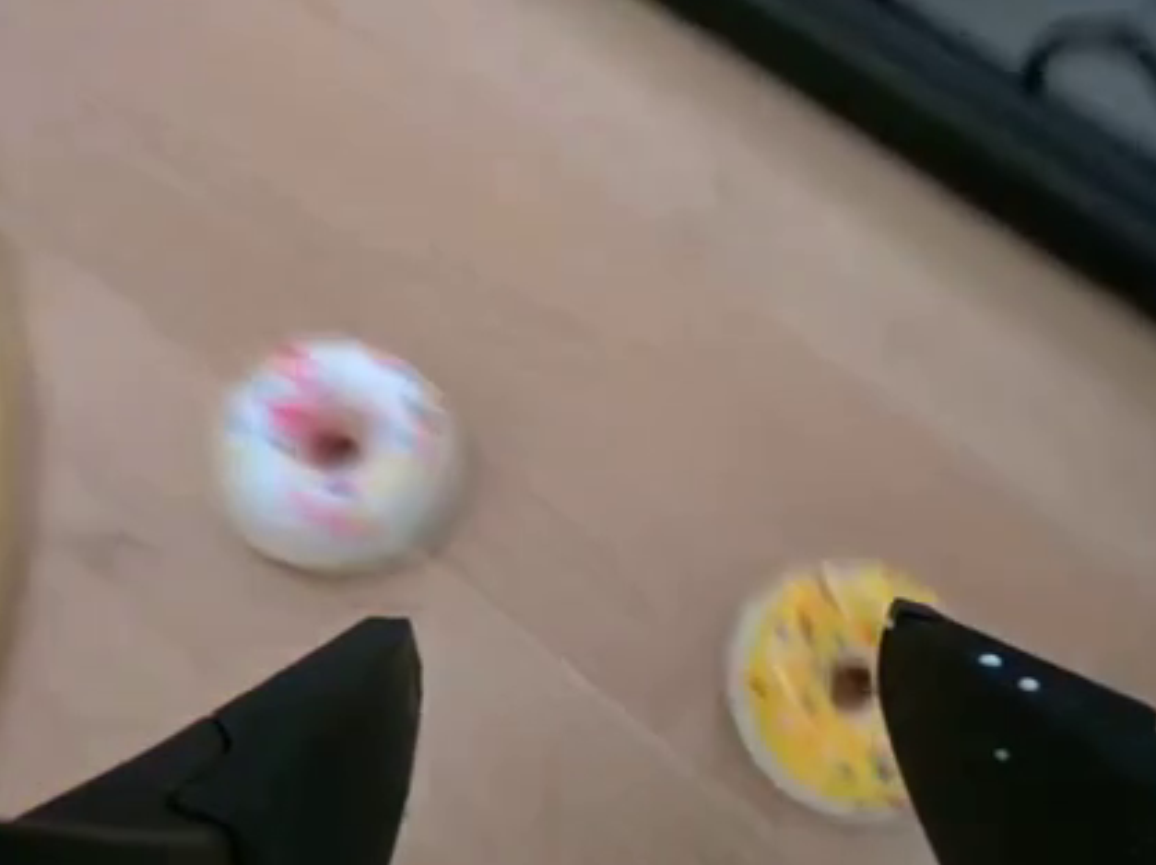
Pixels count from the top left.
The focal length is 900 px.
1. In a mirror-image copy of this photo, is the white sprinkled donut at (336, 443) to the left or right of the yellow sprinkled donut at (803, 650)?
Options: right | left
right
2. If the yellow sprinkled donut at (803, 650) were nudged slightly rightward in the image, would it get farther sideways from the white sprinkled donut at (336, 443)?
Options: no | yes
yes
